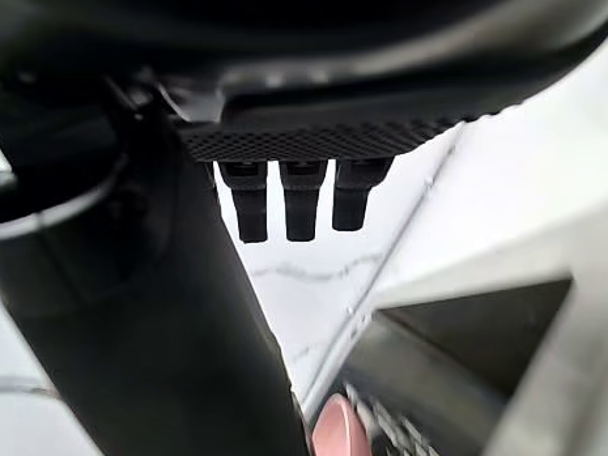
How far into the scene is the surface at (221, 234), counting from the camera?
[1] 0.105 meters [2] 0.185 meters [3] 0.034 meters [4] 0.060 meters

[4] 0.060 meters

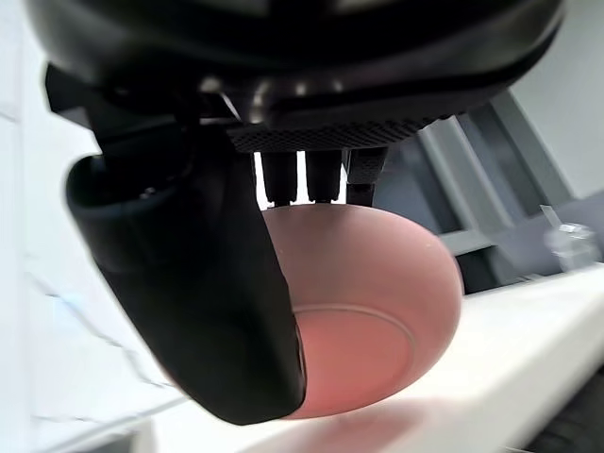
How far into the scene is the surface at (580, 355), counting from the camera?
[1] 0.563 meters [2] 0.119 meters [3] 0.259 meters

[3] 0.259 meters

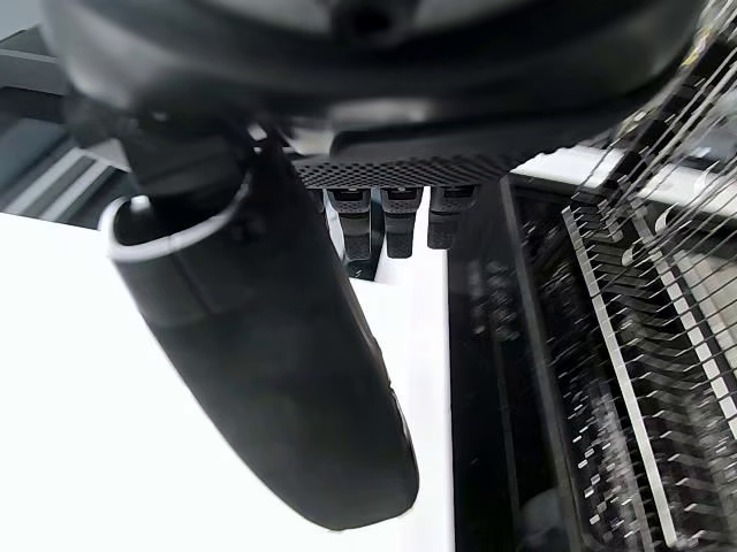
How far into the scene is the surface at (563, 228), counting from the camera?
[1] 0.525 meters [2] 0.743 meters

[1] 0.525 meters

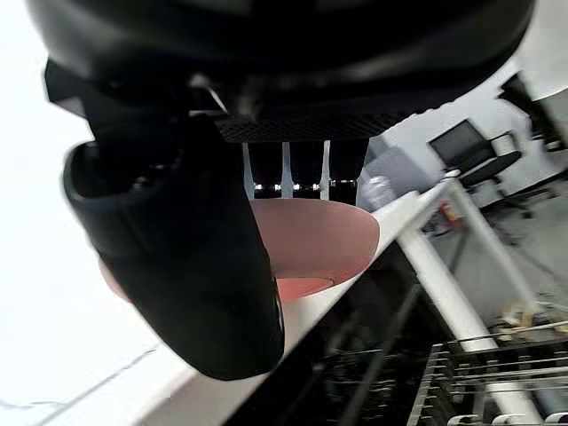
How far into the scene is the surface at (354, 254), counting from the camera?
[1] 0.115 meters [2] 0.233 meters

[1] 0.115 meters

